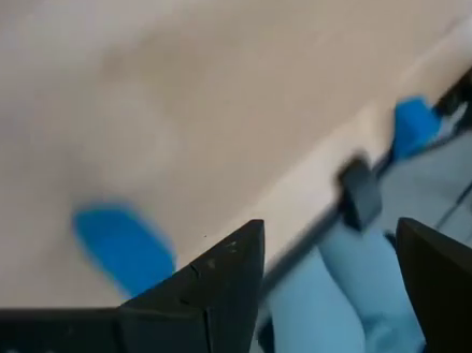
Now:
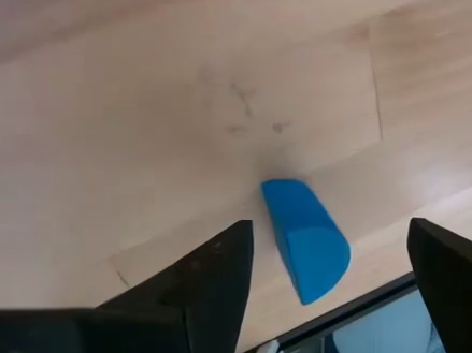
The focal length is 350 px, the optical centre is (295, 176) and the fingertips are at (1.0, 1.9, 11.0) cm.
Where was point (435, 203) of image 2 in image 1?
[269, 189]
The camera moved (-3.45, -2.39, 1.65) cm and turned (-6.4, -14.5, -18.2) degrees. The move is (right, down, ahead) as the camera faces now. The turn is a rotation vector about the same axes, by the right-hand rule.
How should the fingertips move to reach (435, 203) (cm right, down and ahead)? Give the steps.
Match in image 1: (269, 189)
Lens distortion: small
Without the rotation = (269, 189) rotated by (6.4, 14.5, 18.2) degrees = (360, 155)
Disparity in x = 360 - 435 = -75 px
Pixels from centre = 360 - 295 = 65 px
Depth = (focal length × move right - pixels from centre × move ahead) / disparity = (350 × (-3.45) - 65 × 1.65) / (-75) = (-1207.5 - 107.25) / (-75) = -1314.75 / (-75) = 17.5 cm
Right of the camera = (x - centre x) × depth / focal length = (435 - 295) × 17.5 / 350 = 7.0 cm
Down from the camera = (y - centre y) × depth / focal length = (203 - 176) × 17.5 / 350 = 1.4 cm
Offset = (right, down, depth) - fingertips = (7.0, 1.4, 17.5) - (1.0, 1.9, 11.0) = (6.0, -0.5, 6.5) cm
Between the fingers? no
